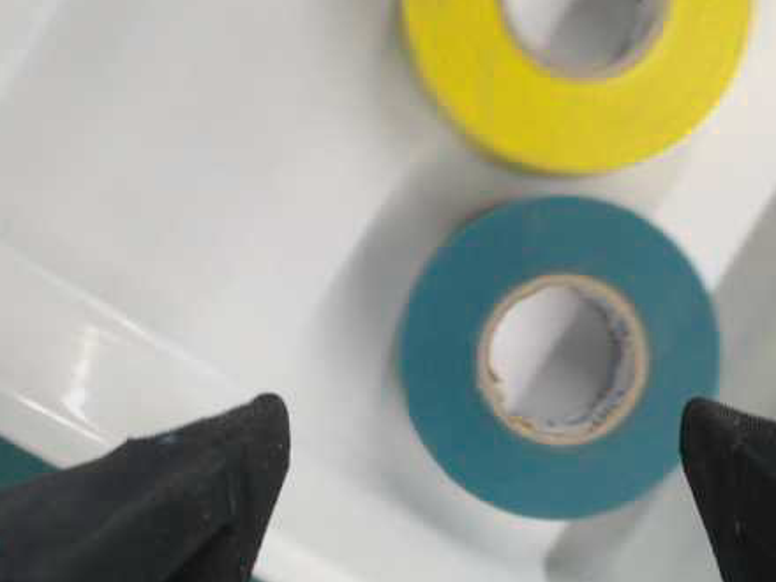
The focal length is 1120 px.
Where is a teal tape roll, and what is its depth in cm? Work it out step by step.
Pixel: (538, 468)
Edges: (480, 498), (630, 212)
Size in pixels = sqrt((630 - 480)^2 + (498 - 212)^2) = 323 px
Real size ≈ 7.0 cm
Depth = focal length * real size / size in pixels = 1120 * 7.0 / 323 = 24.3 cm
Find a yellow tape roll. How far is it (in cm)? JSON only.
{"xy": [551, 122], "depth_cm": 23.7}
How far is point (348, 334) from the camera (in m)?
0.255
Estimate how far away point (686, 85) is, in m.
0.239
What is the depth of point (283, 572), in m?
0.212
